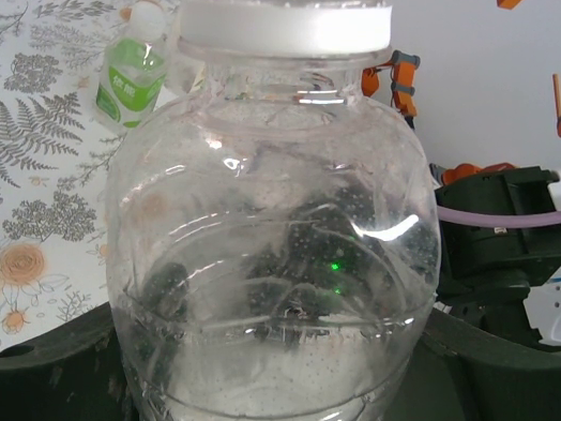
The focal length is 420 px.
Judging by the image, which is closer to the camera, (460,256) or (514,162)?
(460,256)

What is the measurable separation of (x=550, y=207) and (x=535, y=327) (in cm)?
25.8

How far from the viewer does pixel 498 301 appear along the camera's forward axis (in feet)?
0.924

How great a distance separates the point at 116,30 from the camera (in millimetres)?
577

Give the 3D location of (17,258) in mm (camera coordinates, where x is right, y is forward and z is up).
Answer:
(-251, 388, -46)

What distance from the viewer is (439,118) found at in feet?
2.592

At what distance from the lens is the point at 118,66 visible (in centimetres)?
42.5

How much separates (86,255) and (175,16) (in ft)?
1.362

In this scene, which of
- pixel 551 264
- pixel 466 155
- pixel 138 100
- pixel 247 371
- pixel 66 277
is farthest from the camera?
pixel 466 155

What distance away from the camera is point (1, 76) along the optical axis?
1.527 feet

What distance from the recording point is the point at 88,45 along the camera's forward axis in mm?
543

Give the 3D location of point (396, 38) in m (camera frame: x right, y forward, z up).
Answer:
(0.210, 0.769, 0.312)

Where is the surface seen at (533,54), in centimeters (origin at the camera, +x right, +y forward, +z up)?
(38.8, 65.5, 24.0)

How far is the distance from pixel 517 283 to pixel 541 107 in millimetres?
539

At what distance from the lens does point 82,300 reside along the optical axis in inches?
15.73

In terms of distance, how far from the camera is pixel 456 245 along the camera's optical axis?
0.281 m

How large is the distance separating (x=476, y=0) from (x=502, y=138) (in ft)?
0.755

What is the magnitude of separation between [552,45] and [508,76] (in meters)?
0.071

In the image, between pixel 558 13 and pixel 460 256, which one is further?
pixel 558 13

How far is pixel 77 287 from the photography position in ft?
1.321

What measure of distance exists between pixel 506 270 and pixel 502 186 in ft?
0.185

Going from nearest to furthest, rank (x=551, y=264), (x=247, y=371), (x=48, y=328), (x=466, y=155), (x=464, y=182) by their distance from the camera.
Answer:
(x=247, y=371)
(x=551, y=264)
(x=464, y=182)
(x=48, y=328)
(x=466, y=155)
